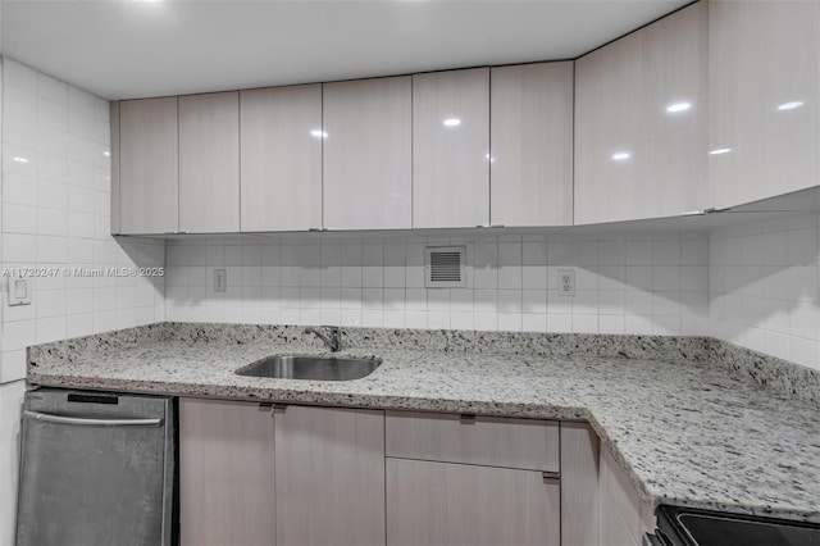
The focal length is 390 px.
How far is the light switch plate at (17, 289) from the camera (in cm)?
156.6
